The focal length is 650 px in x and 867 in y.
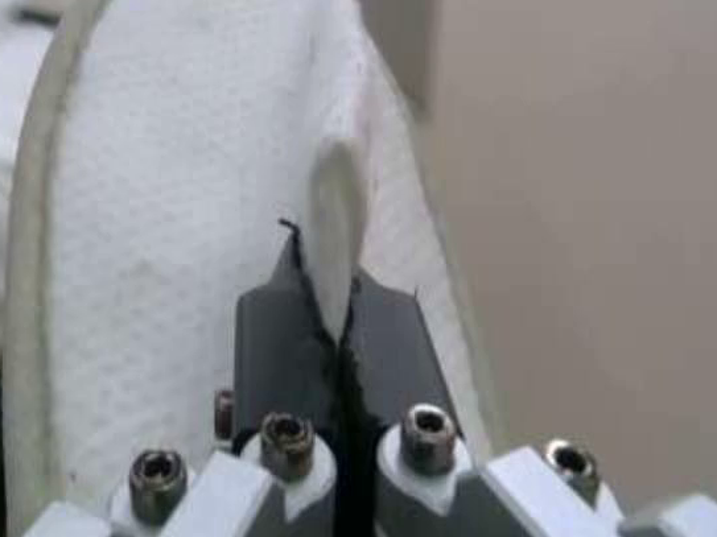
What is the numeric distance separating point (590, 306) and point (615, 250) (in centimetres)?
8.8

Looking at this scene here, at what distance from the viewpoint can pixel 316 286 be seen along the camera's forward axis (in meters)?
0.127

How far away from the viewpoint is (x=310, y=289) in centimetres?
12.9

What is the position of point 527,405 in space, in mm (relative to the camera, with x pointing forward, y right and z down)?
(1237, 302, 189)

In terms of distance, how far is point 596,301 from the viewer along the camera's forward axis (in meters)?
1.229

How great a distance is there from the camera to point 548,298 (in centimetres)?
125.1

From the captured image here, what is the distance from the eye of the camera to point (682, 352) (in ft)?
3.876

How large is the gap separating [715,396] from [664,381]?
0.073 meters

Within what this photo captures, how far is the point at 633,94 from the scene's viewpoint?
1.253m

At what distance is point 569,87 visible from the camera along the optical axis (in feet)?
4.221

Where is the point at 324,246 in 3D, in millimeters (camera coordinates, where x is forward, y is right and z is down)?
(126, -7, -3)

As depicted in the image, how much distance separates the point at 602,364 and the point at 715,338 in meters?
0.172

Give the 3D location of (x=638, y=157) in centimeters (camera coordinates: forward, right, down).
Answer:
(123.9, 49.2, -15.0)

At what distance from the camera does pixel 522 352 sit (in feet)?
4.106

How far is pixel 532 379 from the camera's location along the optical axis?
1240 mm
